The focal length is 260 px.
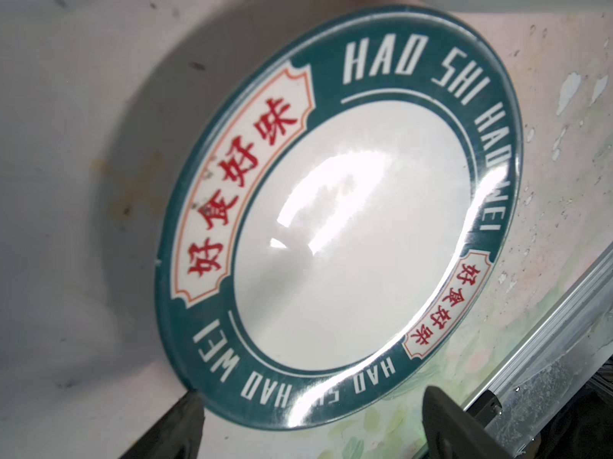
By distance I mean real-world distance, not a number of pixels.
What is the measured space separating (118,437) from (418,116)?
18.2 cm

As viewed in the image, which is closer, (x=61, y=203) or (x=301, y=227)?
(x=61, y=203)

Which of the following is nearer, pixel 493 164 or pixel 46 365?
pixel 46 365

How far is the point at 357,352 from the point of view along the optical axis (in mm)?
151

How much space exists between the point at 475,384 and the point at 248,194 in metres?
0.336

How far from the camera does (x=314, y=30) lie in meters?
0.073

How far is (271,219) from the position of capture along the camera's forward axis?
98 millimetres

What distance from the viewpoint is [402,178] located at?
11.9 centimetres

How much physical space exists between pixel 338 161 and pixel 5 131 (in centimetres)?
9.4

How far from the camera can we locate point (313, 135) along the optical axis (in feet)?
0.303

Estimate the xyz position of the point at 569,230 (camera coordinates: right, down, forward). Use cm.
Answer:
(24.0, 0.1, 23.0)

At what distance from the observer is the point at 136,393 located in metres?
0.106

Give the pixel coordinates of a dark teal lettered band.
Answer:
[343, 222]

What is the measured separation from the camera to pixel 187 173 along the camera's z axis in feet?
0.237

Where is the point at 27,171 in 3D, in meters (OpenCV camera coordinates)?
(-0.074, -0.014, 0.071)

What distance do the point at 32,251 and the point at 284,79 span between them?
3.40 inches

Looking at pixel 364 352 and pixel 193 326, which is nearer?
pixel 193 326

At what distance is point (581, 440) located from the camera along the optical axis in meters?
0.741
